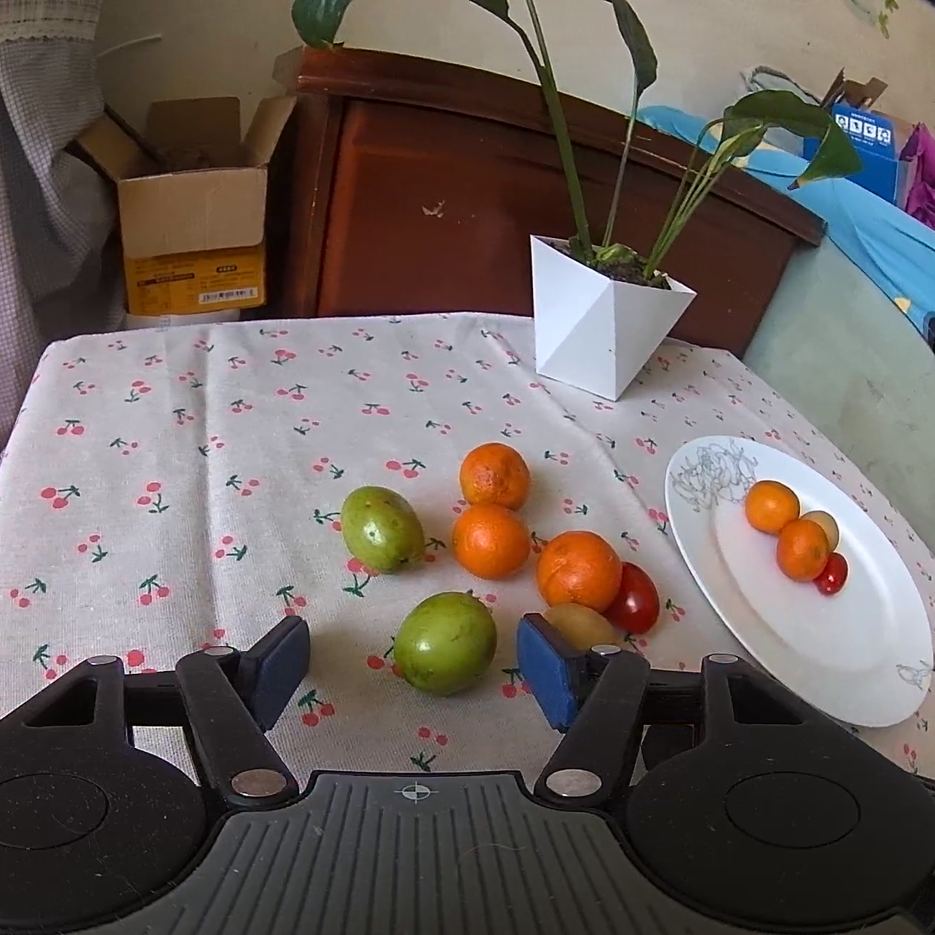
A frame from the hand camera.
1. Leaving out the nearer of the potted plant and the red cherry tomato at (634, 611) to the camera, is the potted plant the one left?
Yes
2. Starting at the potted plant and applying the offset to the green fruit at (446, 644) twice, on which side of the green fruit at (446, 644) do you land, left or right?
Left
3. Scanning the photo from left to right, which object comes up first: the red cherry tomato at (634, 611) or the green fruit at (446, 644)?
The green fruit
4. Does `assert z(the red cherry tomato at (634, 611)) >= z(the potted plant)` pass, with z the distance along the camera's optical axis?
No
